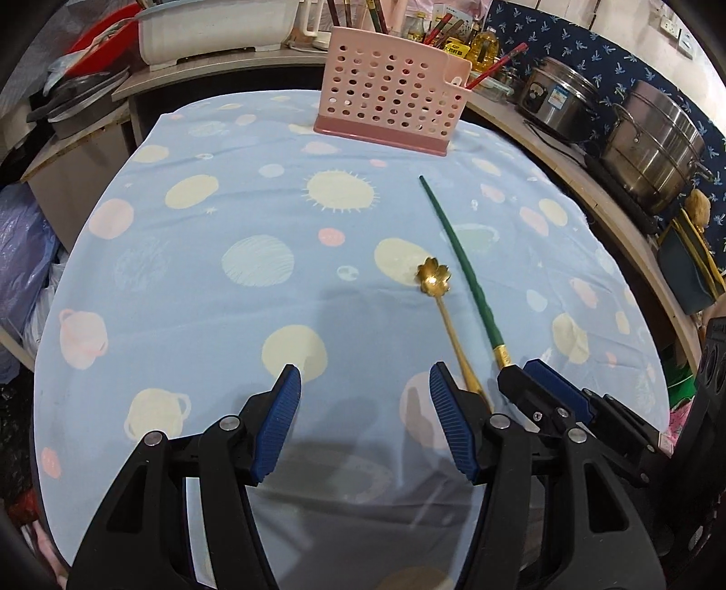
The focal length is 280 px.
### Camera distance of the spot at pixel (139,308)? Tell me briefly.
136 mm, roughly.

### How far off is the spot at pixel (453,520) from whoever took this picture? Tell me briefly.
The spot at pixel (453,520) sits about 106 mm away.

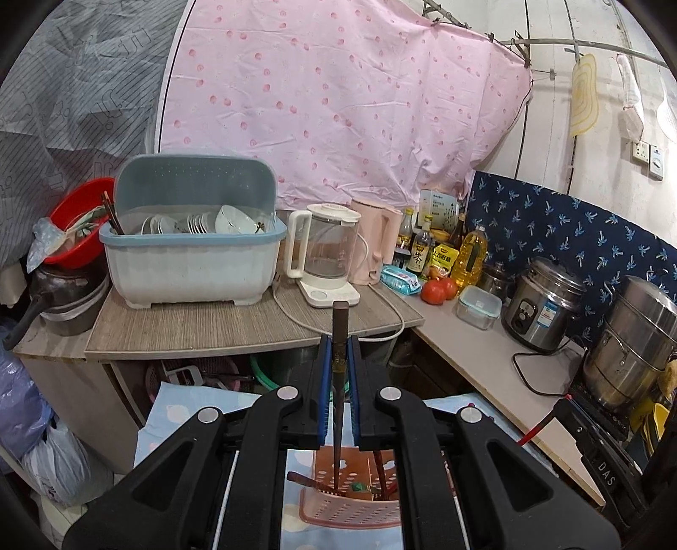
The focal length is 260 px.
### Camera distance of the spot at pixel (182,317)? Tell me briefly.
466 mm, roughly.

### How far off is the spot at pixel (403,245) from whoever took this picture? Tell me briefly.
The spot at pixel (403,245) sits about 1020 mm away.

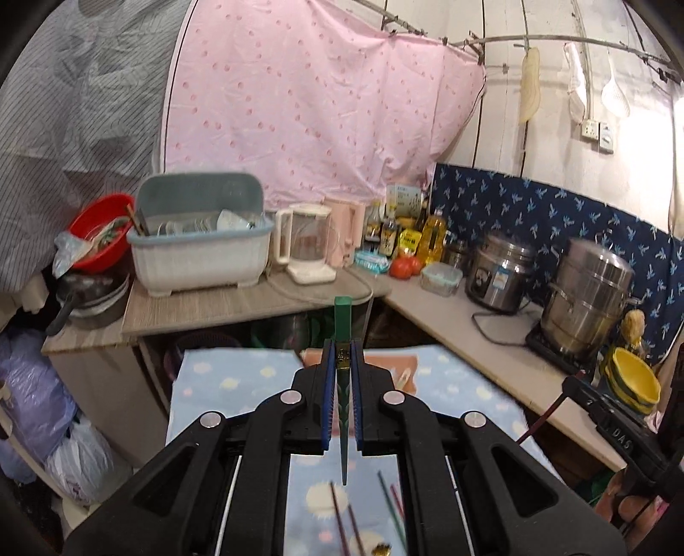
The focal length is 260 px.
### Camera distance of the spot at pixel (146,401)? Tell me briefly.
576 mm, roughly.

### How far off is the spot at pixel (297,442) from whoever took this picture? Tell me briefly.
The spot at pixel (297,442) sits about 62 mm away.

